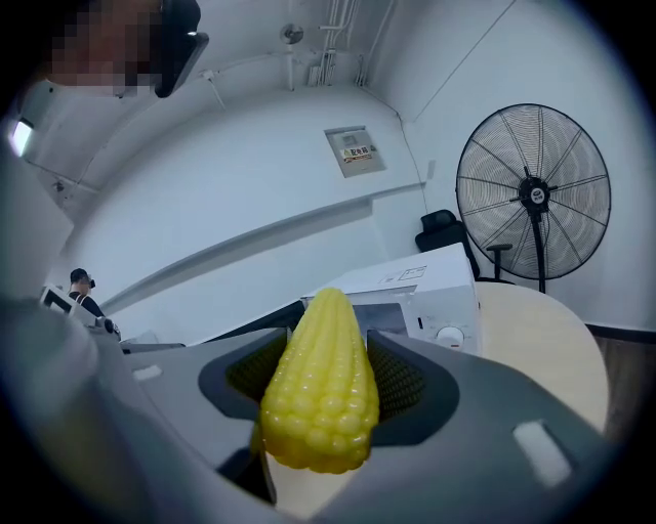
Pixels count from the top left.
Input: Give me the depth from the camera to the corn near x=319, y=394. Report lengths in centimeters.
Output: about 5.6 centimeters
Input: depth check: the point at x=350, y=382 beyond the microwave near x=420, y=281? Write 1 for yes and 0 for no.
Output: 0
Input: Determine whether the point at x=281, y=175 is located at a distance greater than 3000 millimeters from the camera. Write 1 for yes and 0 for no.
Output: 0
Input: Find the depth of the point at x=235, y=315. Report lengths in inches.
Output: about 47.1 inches
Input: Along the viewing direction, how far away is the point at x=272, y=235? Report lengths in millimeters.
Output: about 1267 millimeters
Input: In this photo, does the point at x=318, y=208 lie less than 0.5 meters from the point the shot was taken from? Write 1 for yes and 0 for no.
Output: 0
